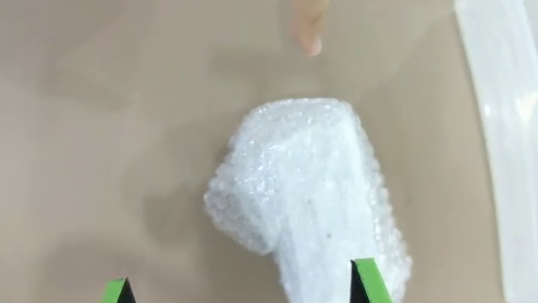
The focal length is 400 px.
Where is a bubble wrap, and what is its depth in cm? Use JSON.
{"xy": [298, 192], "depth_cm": 20.2}
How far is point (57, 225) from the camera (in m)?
0.283
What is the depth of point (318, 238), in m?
0.207
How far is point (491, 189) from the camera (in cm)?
29.2
